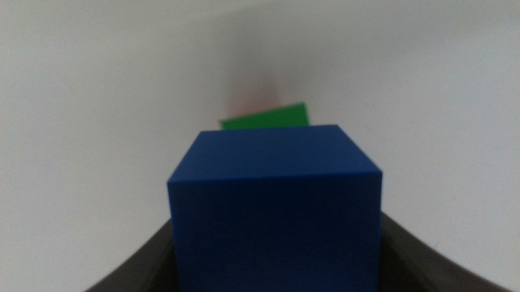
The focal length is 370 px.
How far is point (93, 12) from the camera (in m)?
0.29
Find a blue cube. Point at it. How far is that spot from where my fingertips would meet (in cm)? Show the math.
Where the fingertips would meet: pixel (272, 241), depth ≈ 11.9 cm
Blue cube: pixel (275, 187), depth ≈ 9.8 cm
Ahead = object depth - fingertip depth = 9.8 - 11.9 = -2.1 cm
Right of the fingertips ≈ 0.0 cm
Down from the fingertips ≈ -2.0 cm
Distance = √(ahead² + right² + down²) = √((-2.1)² + 0.0² + (-2.0)²) = 2.9 cm
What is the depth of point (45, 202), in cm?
29.3
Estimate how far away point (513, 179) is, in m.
0.30
